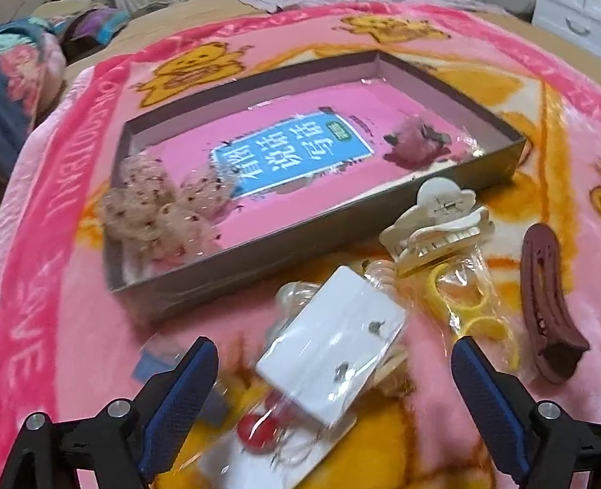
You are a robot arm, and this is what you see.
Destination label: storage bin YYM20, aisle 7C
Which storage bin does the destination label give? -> The label gives storage bin YYM20.
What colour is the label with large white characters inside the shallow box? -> The label is blue.
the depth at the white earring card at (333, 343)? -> approx. 132 millimeters
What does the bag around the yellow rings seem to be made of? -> Clear plastic
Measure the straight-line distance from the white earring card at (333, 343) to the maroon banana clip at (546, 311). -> approx. 122 millimeters
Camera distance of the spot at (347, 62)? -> approx. 342 millimeters
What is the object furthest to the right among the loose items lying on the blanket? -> It is a long maroon hair clip.
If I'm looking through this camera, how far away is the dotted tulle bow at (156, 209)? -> approx. 212 millimeters
